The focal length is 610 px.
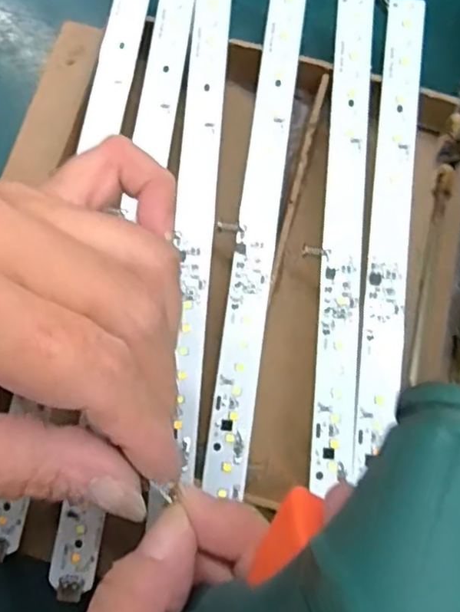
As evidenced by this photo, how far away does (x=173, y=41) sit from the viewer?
11.16 inches

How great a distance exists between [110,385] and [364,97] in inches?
7.94

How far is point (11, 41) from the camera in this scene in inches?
12.64

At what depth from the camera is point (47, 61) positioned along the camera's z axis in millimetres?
317

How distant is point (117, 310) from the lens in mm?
159

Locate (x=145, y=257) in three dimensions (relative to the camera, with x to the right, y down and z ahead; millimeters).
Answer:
(-24, -15, 172)

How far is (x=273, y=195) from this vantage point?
27.8cm

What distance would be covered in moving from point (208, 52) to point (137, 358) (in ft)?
0.61

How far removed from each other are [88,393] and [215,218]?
0.472 ft

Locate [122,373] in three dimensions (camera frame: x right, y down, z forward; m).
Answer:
(-0.026, 0.016, 0.153)

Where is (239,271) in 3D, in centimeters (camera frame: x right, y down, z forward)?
(0.4, -1.7, 27.2)

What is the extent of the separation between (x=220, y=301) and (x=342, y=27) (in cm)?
14.8

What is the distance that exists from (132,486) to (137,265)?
0.193 feet

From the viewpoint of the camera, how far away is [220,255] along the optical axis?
273 millimetres

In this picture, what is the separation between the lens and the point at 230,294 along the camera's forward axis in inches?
10.63

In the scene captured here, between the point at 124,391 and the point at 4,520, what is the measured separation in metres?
0.14

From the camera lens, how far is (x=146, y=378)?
0.16m

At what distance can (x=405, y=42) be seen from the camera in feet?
0.93
